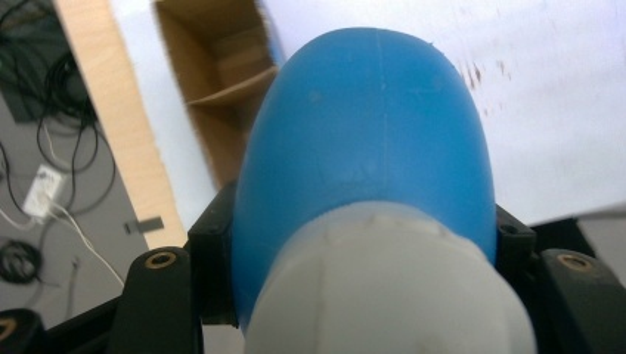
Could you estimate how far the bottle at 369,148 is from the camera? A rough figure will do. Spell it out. Eight centimetres
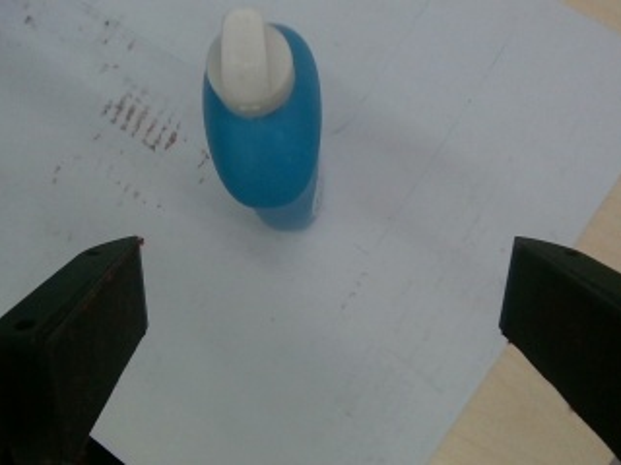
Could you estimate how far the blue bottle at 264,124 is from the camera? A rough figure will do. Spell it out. Seventeen centimetres
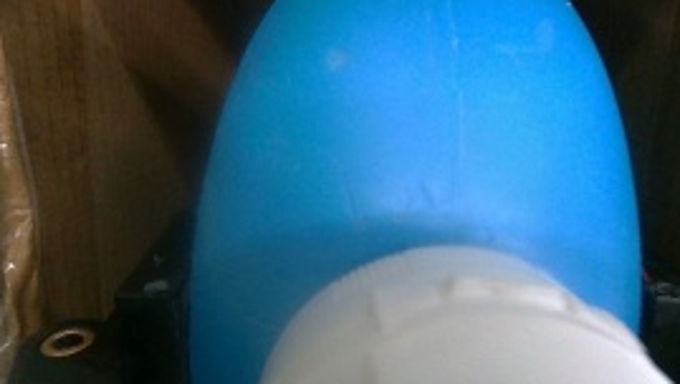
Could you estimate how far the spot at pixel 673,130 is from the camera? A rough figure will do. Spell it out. Nine centimetres
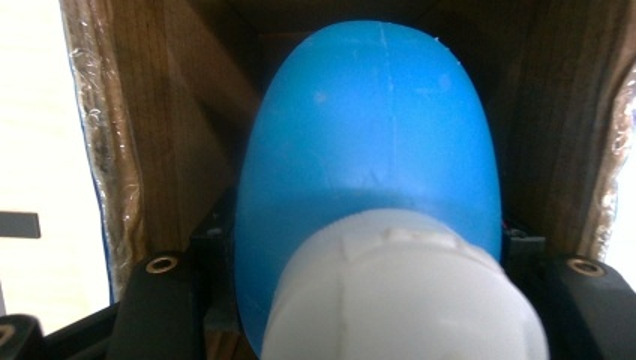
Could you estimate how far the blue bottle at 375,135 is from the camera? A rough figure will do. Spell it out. Seven centimetres
